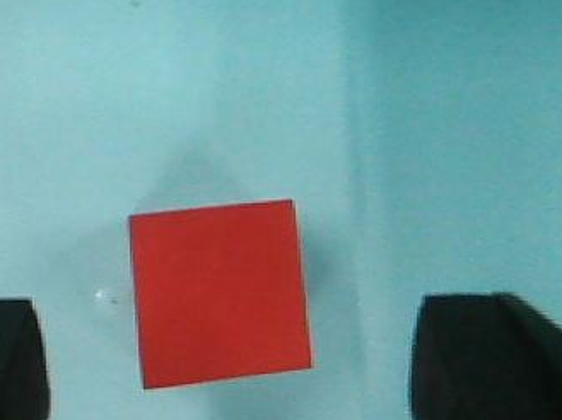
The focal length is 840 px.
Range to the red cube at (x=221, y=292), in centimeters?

17.2 centimeters

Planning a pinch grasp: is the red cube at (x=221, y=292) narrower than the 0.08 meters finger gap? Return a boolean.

true

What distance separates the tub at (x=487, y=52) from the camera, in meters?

0.234 meters

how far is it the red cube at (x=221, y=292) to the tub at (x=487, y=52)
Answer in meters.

0.111 meters

